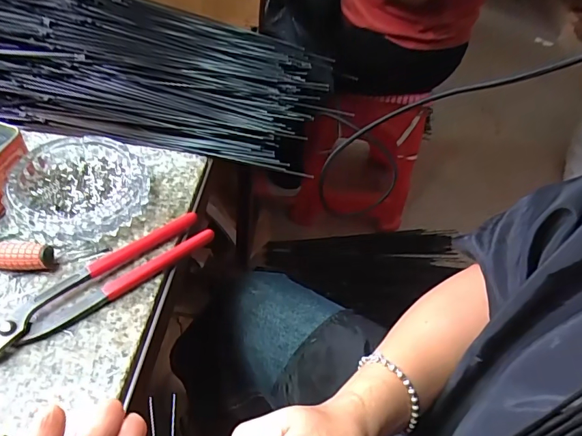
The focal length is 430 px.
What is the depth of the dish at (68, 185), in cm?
39.8
